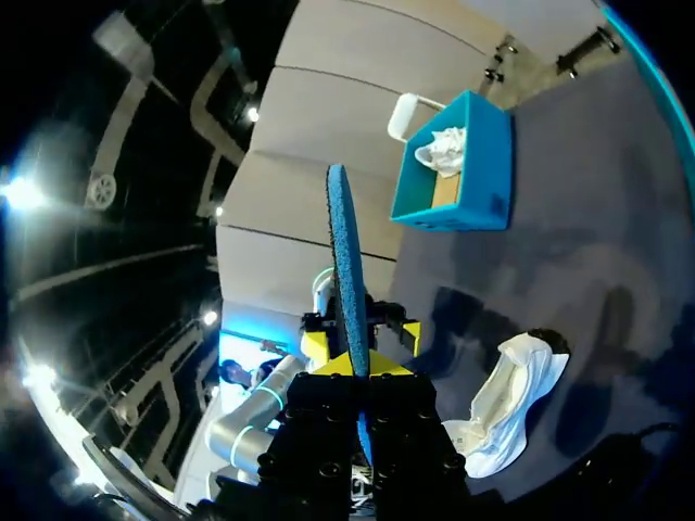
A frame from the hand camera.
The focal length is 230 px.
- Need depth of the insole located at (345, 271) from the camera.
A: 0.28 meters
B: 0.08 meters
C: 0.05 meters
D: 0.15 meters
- B
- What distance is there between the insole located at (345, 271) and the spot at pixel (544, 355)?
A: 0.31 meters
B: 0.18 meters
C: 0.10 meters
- A
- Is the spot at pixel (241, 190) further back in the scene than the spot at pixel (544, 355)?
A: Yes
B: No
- A
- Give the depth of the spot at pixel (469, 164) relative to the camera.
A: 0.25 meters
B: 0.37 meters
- B
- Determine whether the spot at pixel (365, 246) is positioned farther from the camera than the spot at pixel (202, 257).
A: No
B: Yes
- A
